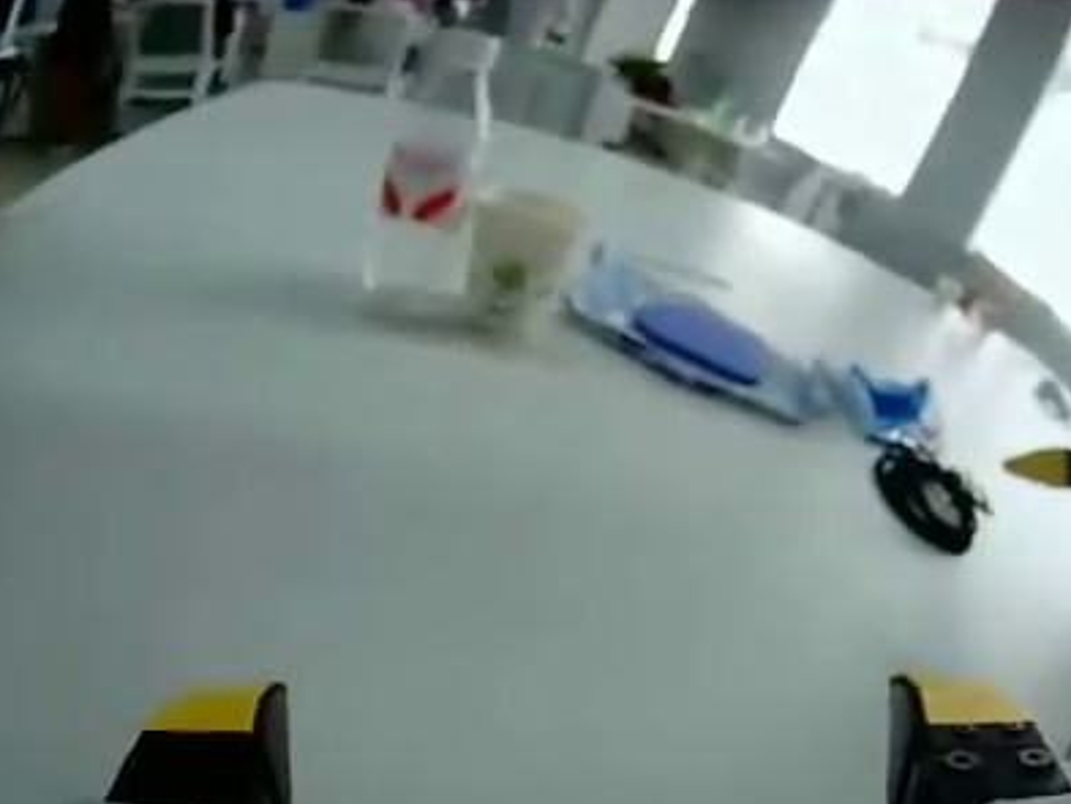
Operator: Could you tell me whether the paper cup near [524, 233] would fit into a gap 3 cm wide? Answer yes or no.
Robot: No
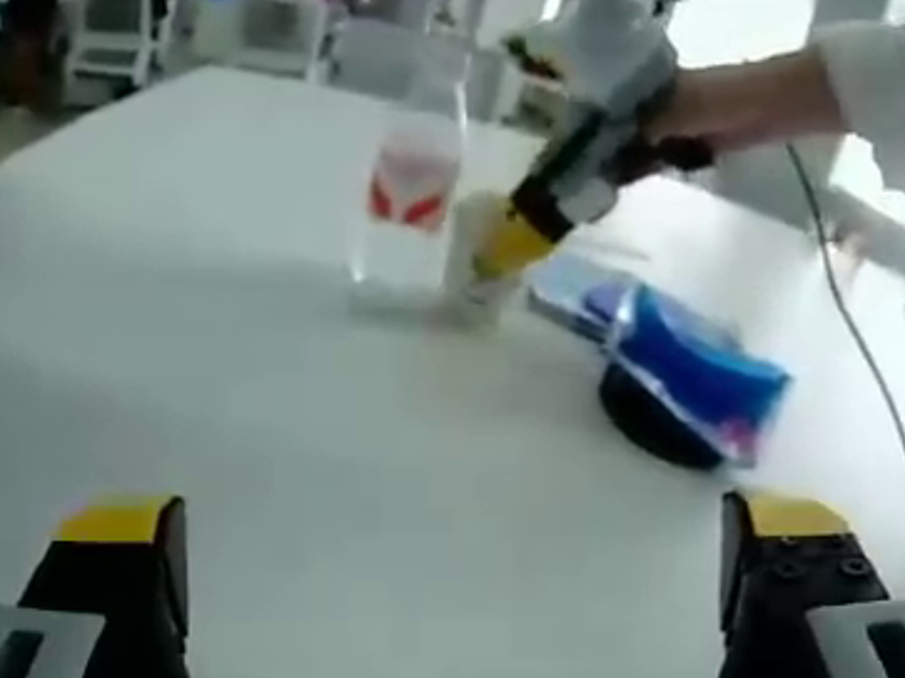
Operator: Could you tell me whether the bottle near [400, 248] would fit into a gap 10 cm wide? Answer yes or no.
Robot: Yes
